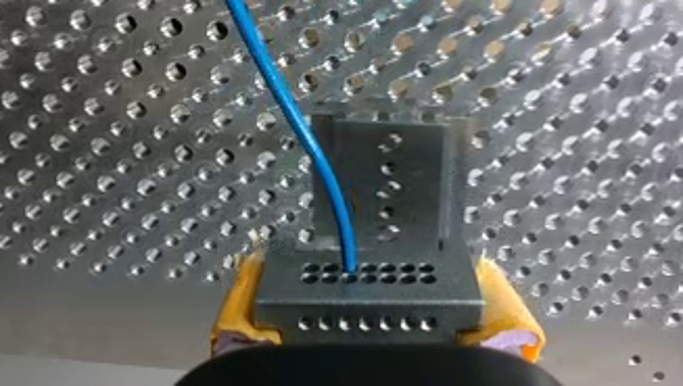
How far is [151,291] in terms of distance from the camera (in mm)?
344

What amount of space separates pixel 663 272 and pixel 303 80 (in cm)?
20.0

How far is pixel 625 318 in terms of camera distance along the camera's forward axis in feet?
1.060

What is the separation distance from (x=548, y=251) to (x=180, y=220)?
0.608ft

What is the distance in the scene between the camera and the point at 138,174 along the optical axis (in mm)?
311

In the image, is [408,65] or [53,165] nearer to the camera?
[408,65]

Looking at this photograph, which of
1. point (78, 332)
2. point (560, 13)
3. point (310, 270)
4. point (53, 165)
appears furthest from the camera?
point (78, 332)

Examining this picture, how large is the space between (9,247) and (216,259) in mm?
110

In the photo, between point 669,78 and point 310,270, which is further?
point 669,78

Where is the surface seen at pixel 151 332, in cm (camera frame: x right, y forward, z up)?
(-10.7, 35.8, -7.9)

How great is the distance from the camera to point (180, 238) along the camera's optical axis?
1.072ft

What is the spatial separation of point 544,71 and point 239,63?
13.4 cm

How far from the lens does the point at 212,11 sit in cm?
27.1

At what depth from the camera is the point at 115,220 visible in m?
0.328

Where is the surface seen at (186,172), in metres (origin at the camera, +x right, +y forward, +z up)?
(-0.075, 0.308, 0.010)

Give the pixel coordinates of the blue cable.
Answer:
(270, 67)

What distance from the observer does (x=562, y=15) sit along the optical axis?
0.847 ft

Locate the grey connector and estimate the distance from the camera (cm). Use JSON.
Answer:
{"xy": [368, 282], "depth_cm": 13.0}

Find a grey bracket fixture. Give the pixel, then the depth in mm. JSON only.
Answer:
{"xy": [385, 172], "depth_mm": 174}

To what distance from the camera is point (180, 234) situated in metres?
0.326
